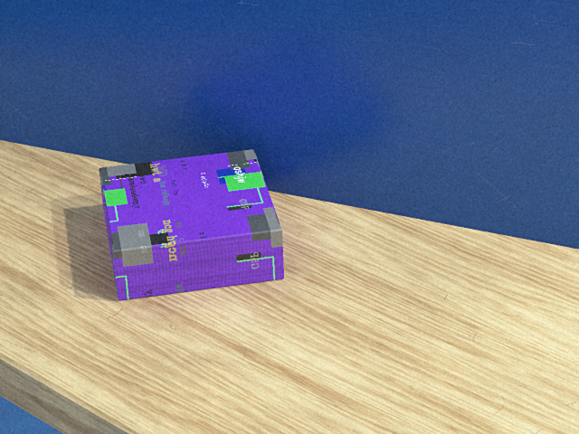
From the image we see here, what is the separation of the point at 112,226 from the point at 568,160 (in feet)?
0.801

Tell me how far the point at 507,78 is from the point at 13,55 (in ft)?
1.012

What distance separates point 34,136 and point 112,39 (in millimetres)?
99

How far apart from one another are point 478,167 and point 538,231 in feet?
0.160

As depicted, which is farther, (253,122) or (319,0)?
(253,122)

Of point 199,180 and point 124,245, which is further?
point 199,180

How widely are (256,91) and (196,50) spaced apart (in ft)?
0.136

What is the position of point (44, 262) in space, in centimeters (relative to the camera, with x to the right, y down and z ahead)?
(-13.5, 2.5, 85.7)

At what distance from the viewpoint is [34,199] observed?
3.003ft

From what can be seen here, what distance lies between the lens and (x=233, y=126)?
0.901 metres

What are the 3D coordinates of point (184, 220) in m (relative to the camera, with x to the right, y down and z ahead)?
(-0.056, 0.002, 0.829)

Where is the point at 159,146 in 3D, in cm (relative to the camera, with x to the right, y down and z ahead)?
(-7.8, -4.2, 93.1)

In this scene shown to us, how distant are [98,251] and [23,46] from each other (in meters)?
0.149

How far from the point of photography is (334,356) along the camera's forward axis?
77.6 cm

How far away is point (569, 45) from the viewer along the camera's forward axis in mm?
792

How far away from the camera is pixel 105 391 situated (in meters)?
0.757

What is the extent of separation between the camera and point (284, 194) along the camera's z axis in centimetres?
91.1

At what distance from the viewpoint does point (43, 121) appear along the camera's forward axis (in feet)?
3.139

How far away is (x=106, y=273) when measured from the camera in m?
0.846

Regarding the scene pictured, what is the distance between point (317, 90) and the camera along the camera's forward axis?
866 mm
